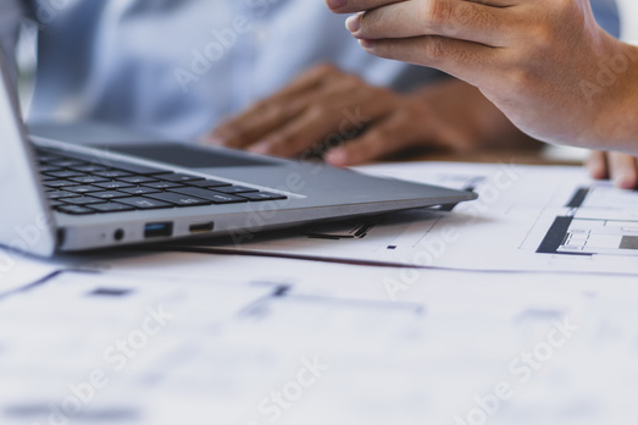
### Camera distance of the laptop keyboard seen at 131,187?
33.5 inches

